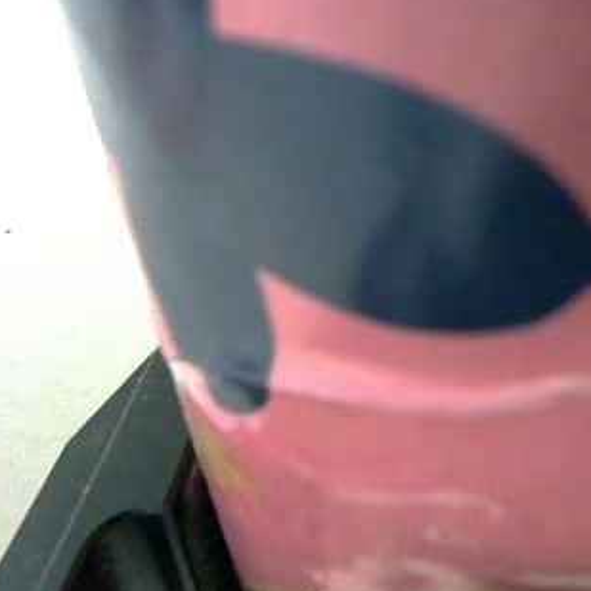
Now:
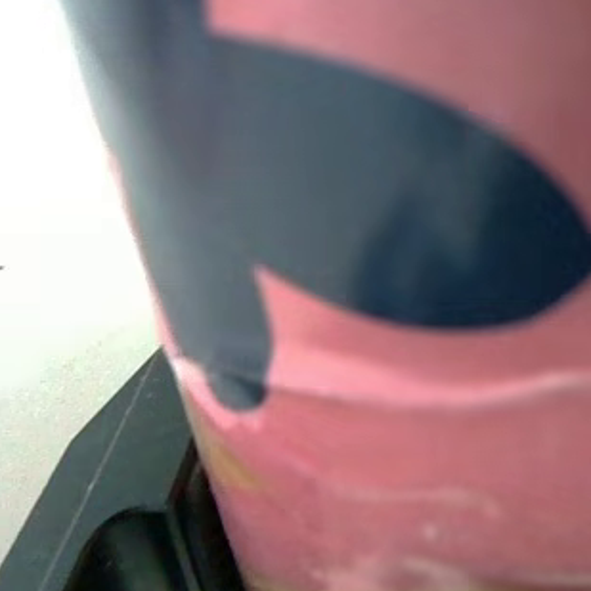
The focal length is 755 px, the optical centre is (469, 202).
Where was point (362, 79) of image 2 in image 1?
moved
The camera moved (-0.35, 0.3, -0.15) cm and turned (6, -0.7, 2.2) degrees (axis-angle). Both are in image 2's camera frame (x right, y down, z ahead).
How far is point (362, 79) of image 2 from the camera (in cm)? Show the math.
Match in image 1: it moved, so can't triangulate
Depth by eye: about 4.1 cm
